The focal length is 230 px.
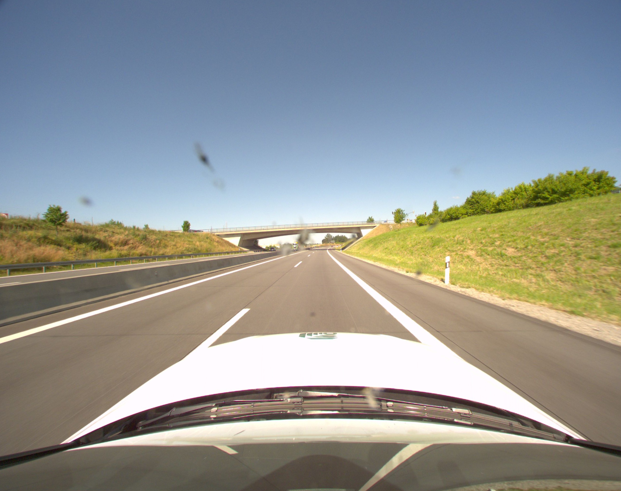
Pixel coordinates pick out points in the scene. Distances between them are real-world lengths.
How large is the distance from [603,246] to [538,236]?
3.39 metres

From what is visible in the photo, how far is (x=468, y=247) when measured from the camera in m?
16.7

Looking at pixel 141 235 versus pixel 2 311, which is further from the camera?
pixel 141 235

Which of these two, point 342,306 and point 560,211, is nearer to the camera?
point 342,306

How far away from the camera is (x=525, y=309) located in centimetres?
536

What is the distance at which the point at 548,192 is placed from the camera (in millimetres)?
17448

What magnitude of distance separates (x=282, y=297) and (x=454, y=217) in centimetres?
3231

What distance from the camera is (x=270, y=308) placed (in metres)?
5.74

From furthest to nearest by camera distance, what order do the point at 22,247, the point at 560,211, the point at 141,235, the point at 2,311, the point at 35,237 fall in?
the point at 141,235, the point at 35,237, the point at 22,247, the point at 560,211, the point at 2,311

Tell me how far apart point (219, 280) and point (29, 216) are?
106 feet

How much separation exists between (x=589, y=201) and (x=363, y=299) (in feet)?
54.5

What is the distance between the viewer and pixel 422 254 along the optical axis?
2251 centimetres

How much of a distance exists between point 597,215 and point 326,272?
13.2m

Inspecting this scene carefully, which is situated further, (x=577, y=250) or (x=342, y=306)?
(x=577, y=250)

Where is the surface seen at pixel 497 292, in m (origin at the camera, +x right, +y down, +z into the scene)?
(5.71, 1.49, 7.28)

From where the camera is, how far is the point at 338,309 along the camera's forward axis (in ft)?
17.9

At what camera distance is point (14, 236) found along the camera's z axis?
2153 cm

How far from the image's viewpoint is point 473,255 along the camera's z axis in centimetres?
1529

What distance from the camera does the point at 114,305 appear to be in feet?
20.2

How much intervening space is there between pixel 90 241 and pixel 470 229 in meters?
41.2

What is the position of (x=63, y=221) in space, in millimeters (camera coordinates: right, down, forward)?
(-27307, -2458, 25257)

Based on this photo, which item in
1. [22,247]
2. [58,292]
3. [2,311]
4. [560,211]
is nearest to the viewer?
[2,311]

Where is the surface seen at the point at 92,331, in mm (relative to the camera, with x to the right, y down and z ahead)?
(-4058, 1582, 4246)
